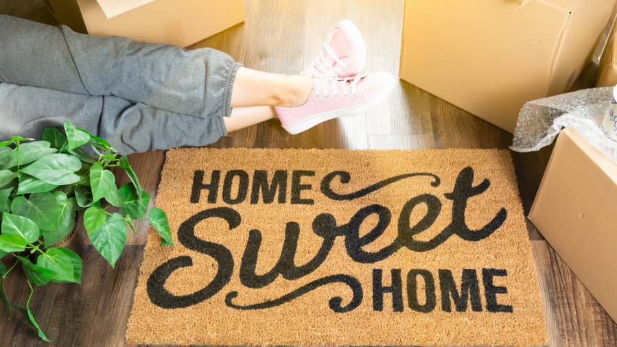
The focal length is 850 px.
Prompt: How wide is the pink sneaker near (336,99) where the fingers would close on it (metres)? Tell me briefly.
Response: 0.08 m wide.

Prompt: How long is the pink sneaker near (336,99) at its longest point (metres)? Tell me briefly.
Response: It comes to about 0.25 m.

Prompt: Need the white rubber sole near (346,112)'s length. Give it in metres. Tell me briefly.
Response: Roughly 0.24 m at its longest.

